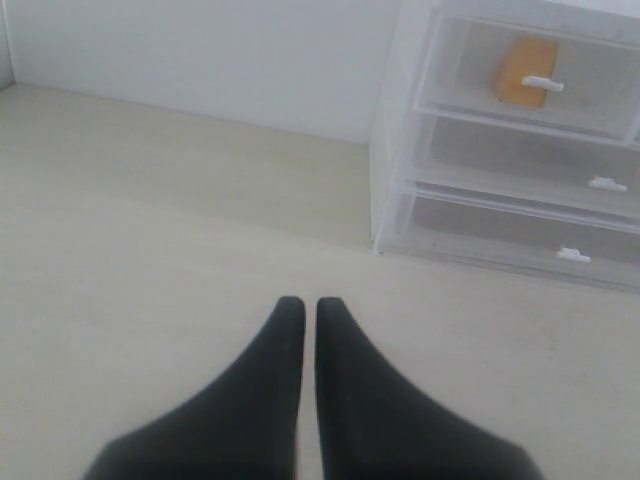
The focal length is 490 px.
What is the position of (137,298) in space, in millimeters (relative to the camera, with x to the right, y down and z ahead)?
(-138, 62, 377)

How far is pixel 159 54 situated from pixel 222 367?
46.7cm

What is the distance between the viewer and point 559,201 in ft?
1.458

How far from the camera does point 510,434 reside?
0.321 meters

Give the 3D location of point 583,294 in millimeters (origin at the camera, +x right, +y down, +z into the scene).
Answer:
(247, 72, 463)

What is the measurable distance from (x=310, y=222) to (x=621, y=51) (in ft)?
0.973

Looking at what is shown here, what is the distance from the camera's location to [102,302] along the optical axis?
36.8cm

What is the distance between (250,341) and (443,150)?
23.3 cm

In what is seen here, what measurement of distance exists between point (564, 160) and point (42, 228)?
1.495 ft

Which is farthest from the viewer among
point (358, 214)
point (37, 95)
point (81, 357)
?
point (37, 95)

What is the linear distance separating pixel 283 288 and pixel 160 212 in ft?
0.508

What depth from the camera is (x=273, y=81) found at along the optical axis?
648 millimetres

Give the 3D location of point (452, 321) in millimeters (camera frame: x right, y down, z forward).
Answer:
(110, 85, 403)

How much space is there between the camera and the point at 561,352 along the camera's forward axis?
392 mm

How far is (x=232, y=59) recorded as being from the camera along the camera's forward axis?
63.9 centimetres

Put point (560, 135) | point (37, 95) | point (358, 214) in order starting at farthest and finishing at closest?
point (37, 95)
point (358, 214)
point (560, 135)

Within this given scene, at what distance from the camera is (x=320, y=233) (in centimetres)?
48.6

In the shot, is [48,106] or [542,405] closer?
[542,405]

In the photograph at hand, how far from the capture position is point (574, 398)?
0.354 metres

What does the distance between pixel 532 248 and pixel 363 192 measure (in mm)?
189

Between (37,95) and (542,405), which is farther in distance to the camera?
(37,95)

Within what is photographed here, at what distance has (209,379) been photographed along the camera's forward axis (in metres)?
0.325

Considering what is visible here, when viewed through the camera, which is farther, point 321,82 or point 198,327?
point 321,82
